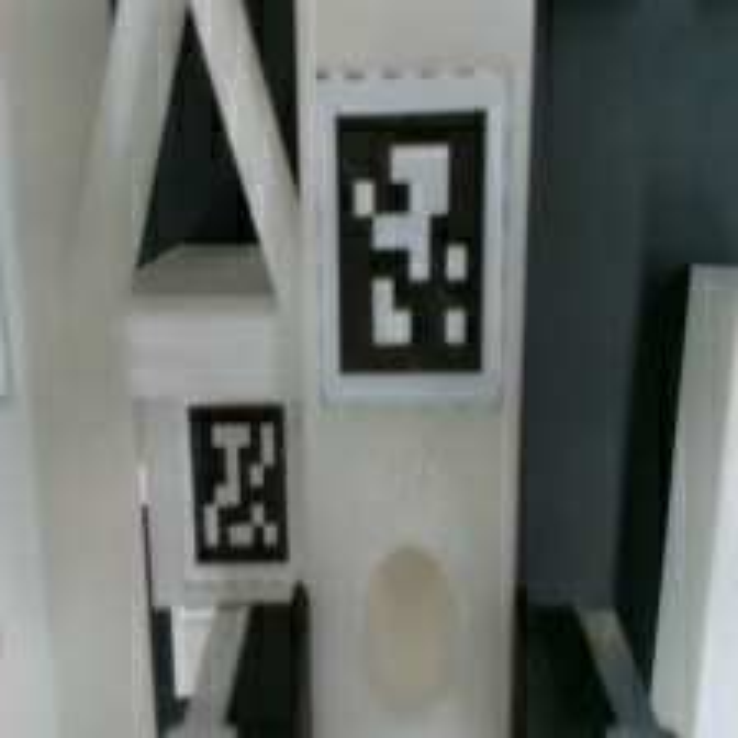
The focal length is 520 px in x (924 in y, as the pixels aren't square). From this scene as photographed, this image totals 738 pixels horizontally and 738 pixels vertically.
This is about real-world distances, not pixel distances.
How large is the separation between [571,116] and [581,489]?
84 mm

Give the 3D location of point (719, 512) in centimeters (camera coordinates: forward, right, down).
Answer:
(18.4, 12.2, 3.0)

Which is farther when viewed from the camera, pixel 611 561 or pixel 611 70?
pixel 611 561

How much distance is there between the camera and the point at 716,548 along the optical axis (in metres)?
0.186

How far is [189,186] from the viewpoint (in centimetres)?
20.3

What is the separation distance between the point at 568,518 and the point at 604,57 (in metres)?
0.103

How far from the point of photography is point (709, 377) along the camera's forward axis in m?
0.189

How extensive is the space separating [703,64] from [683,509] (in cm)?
9.5

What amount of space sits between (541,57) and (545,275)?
0.046 metres

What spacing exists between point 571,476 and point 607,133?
0.077m

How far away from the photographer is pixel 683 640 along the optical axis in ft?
0.662

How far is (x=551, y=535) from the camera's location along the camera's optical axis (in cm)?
21.9

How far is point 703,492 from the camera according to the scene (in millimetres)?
193

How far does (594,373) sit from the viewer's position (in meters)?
0.208

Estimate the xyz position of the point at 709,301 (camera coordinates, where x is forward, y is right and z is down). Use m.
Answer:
(0.189, 0.121, -0.013)

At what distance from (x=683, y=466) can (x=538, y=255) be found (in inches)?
2.91

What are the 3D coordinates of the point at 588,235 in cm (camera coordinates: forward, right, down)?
(20.1, 8.2, -2.8)

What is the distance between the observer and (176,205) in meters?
0.204

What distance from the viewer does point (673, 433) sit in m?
0.211
